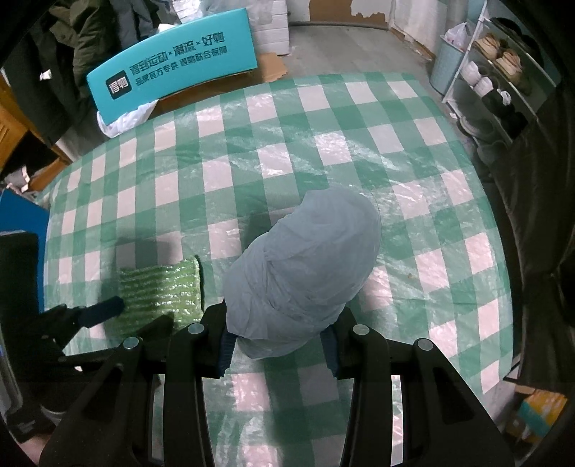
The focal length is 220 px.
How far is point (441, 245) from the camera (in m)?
0.164
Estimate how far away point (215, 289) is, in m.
0.184
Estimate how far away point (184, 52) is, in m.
0.272
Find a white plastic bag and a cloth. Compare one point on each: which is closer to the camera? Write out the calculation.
White plastic bag: pixel (292, 282), depth: about 7.1 cm
Cloth: pixel (204, 177), depth: about 21.3 cm
Compare the depths: 7.1 < 21.3
Closer to the camera: white plastic bag
